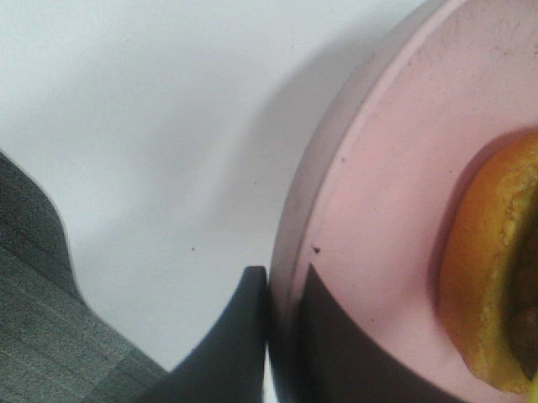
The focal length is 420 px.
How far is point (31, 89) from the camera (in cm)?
15.1
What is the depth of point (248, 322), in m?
0.09
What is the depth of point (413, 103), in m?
0.12
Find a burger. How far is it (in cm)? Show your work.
Position in the image: (487, 277)
Opposite edges: (487, 159), (487, 383)
Size in pixels = 383 − 159 = 224 px
Actual size ≈ 7.2 cm
Distance = focal length × actual size ÷ size in pixels = 420 × 7.2 ÷ 224 = 13.5 cm
